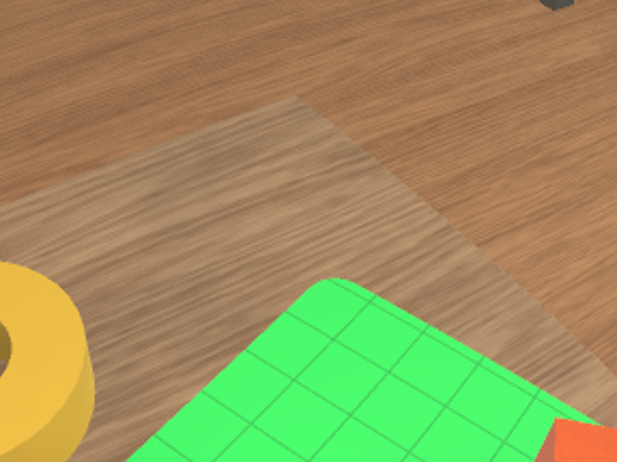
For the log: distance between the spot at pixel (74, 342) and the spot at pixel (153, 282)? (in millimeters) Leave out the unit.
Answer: 46
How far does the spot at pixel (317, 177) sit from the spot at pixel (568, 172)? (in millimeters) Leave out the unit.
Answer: 1447
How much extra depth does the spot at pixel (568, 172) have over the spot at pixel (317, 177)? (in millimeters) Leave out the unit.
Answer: 1352
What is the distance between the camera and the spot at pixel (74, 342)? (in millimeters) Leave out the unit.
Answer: 203
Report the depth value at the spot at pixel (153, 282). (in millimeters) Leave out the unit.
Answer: 246
